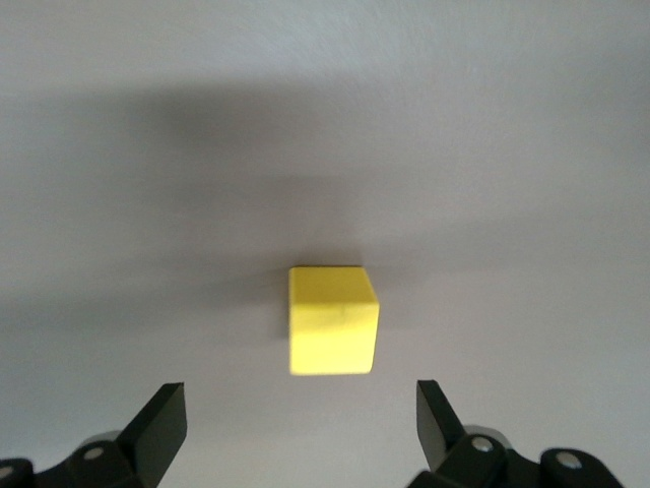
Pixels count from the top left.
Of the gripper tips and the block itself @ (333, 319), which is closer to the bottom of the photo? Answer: The gripper tips are nearer the bottom of the photo than the block itself @ (333, 319).
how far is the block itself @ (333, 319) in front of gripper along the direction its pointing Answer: The block itself @ (333, 319) lies ahead of the gripper tips, along the gripper axis, by 5.3 cm.
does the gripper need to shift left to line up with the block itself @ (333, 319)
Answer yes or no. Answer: no
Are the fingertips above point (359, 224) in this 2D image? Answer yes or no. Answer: No.
